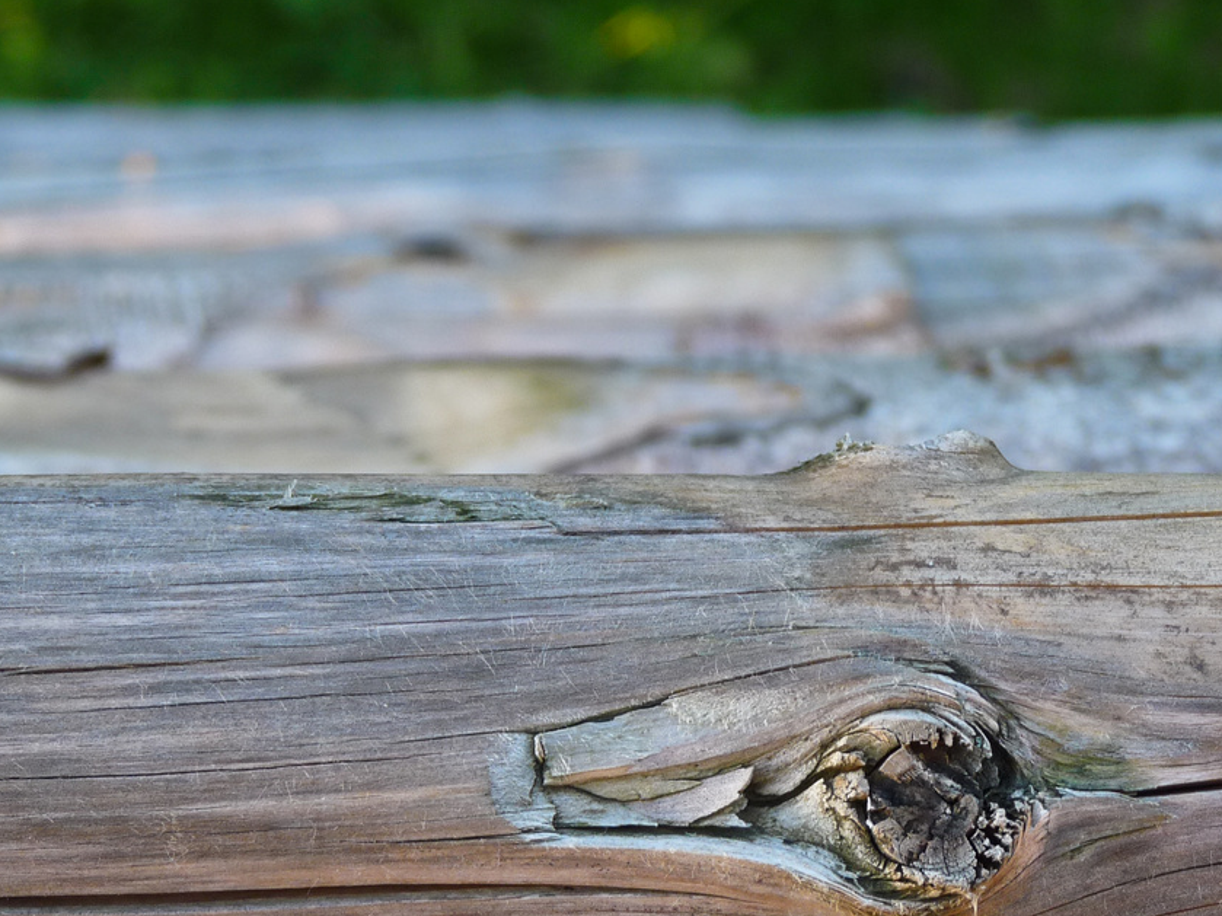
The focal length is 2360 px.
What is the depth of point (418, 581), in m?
0.446
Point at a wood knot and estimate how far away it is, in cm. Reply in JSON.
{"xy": [801, 779], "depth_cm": 43.8}
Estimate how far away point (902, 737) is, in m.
0.432
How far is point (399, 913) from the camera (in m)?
0.442
